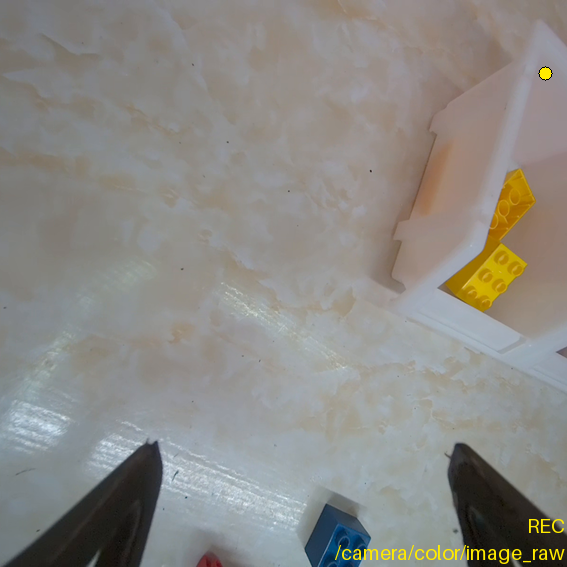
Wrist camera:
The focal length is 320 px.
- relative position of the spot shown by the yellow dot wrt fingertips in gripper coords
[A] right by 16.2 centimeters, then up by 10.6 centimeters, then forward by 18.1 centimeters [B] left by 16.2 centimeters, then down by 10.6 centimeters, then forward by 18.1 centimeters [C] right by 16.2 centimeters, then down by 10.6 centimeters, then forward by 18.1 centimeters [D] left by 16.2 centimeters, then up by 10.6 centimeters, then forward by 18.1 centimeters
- A
